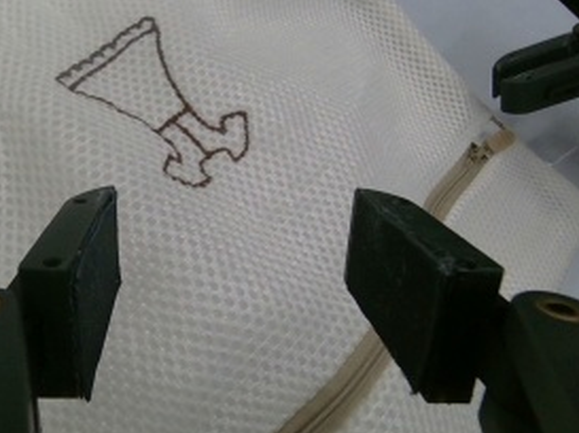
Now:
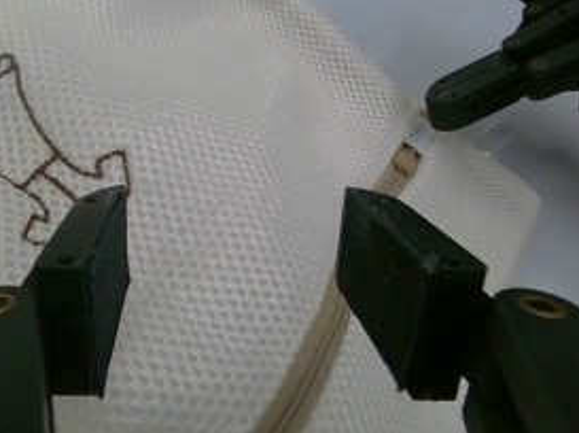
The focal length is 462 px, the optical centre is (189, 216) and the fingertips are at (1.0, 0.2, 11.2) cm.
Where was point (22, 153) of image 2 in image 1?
[157, 104]
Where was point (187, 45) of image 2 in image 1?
[291, 30]
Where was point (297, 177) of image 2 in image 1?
[384, 157]
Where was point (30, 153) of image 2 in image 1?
[165, 104]
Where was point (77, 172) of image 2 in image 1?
[204, 126]
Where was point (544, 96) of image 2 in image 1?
out of view
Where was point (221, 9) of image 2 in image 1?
[318, 2]
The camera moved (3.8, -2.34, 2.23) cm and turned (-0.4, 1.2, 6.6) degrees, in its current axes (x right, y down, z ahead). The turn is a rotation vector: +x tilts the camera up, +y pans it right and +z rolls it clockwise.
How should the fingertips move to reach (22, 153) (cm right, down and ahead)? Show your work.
In image 1: (157, 104)
Lens distortion: small
With the camera's turn undone = (157, 104) rotated by (0.4, -1.2, -6.6) degrees = (134, 105)
Disparity in x = 134 - 22 = 112 px
Pixels from centre = 134 - 189 = -55 px
Depth = (focal length * move right - pixels from centre * move ahead) / disparity = (462 * 3.8 - (-55) * 2.23) / 112 = (1755.6 - (-122.65)) / 112 = 1878.25 / 112 = 16.8 cm
Right of the camera = (x - centre x) * depth / focal length = (22 - 189) * 16.8 / 462 = -6.1 cm
Down from the camera = (y - centre y) * depth / focal length = (153 - 216) * 16.8 / 462 = -2.3 cm
From the fingertips = (right, down, depth) - fingertips = (-6.1, -2.3, 16.8) - (1.0, 0.2, 11.2) = (-7.1, -2.5, 5.6) cm
Would the fingertips close on that exact spot? no
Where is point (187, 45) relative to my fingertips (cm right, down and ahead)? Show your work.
In image 1: (291, 30)
Lens distortion: small
With the camera's turn undone = (291, 30) rotated by (0.4, -1.2, -6.6) degrees = (259, 17)
Disparity in x = 259 - 187 = 72 px
Pixels from centre = 259 - 189 = 70 px
Depth = (focal length * move right - pixels from centre * move ahead) / disparity = (462 * 3.8 - 70 * 2.23) / 72 = (1755.6 - 156.1) / 72 = 1599.5 / 72 = 22.2 cm
Right of the camera = (x - centre x) * depth / focal length = (187 - 189) * 22.2 / 462 = -0.1 cm
Down from the camera = (y - centre y) * depth / focal length = (45 - 216) * 22.2 / 462 = -8.2 cm
From the fingertips = (right, down, depth) - fingertips = (-0.1, -8.2, 22.2) - (1.0, 0.2, 11.2) = (-1.1, -8.4, 11.0) cm
Would the fingertips close on that exact spot? no
